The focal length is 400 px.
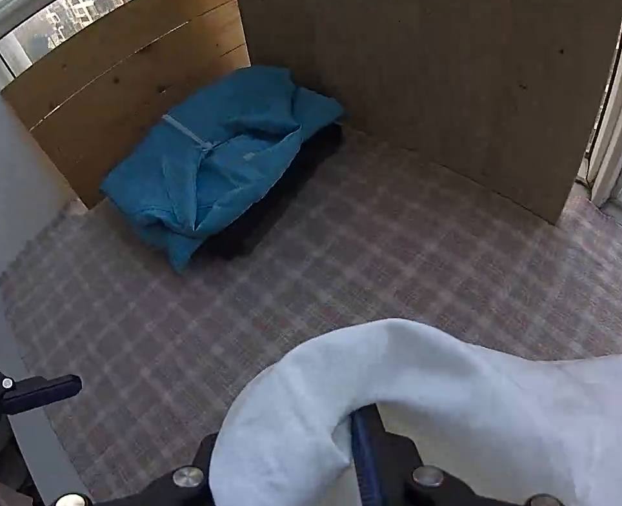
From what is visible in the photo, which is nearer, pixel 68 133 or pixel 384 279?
pixel 384 279

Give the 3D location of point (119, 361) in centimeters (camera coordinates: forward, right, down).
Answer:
(41.8, -22.7, 12.3)

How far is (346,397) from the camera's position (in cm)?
10.7

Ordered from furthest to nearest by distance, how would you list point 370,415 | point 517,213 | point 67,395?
point 517,213
point 67,395
point 370,415

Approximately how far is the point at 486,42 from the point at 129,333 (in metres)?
0.52

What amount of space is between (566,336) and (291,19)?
539mm

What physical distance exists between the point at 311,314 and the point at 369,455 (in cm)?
31.7

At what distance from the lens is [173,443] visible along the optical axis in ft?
1.14

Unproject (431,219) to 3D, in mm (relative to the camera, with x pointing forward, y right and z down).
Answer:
(443, 139, -41)

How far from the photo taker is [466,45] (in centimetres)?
36.1

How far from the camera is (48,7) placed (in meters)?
0.46

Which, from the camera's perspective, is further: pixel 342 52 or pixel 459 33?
pixel 342 52

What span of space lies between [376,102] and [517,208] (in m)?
0.23

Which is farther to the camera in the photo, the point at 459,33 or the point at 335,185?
the point at 335,185

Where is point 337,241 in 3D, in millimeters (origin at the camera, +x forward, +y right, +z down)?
(452, 30, -14)

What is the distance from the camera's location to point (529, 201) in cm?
42.2

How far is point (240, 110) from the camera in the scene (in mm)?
524

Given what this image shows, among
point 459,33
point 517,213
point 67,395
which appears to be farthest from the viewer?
point 517,213

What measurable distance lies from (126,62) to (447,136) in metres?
0.51

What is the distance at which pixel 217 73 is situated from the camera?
2.192 feet

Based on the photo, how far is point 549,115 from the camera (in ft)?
1.12

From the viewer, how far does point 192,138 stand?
1.680ft

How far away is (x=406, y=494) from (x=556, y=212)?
0.44 m
